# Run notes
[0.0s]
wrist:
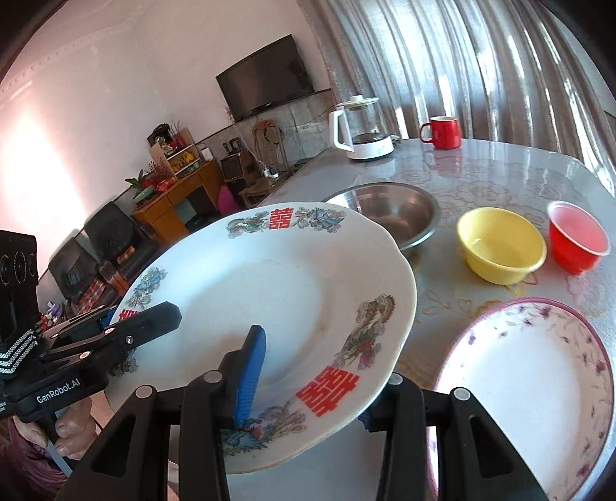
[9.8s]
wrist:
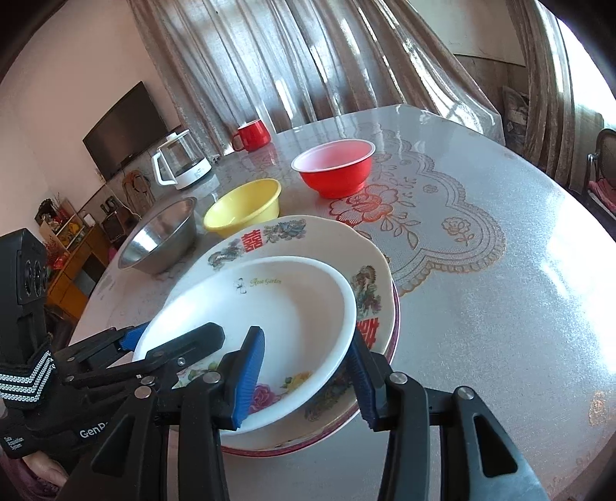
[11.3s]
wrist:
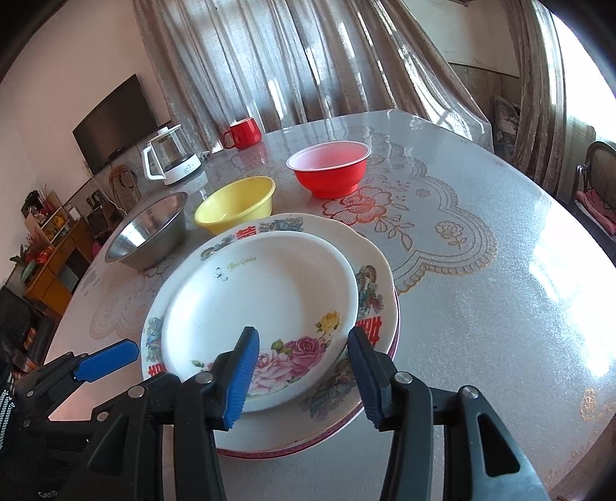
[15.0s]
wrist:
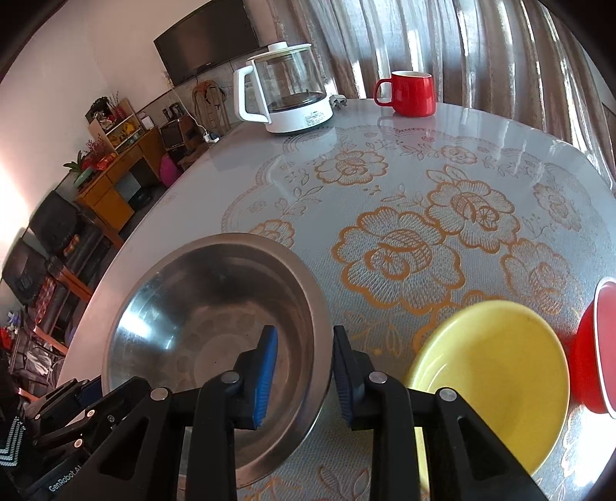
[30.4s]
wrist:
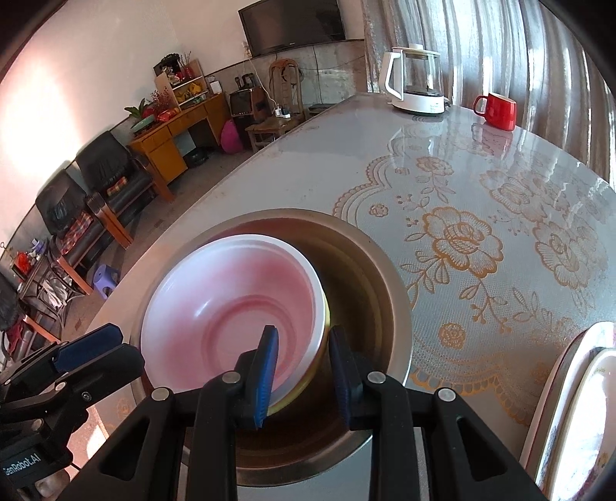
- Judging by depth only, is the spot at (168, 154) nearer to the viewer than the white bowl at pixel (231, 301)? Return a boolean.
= False
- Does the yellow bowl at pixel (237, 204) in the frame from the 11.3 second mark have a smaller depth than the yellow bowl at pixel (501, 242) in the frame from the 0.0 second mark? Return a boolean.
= False
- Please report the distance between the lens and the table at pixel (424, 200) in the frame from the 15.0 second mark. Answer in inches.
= 8.5
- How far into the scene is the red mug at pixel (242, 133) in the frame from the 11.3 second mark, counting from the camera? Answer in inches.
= 24.0
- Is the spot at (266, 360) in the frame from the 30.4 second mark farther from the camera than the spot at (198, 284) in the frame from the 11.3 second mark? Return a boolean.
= False
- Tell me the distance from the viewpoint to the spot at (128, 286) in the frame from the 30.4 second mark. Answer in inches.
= 9.5
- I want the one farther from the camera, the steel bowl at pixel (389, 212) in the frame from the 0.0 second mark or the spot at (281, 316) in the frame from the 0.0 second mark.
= steel bowl at pixel (389, 212) in the frame from the 0.0 second mark
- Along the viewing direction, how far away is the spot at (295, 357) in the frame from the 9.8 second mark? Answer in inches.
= 5.1
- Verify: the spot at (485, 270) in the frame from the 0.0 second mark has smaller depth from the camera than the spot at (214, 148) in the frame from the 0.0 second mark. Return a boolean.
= True
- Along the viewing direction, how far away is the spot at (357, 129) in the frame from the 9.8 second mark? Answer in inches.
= 20.1
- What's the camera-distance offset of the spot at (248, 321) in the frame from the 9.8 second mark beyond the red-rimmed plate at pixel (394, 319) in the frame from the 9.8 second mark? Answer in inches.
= 1.3
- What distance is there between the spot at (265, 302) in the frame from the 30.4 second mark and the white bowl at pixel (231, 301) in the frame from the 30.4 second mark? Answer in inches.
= 1.1
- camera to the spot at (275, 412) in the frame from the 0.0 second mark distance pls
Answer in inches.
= 3.1
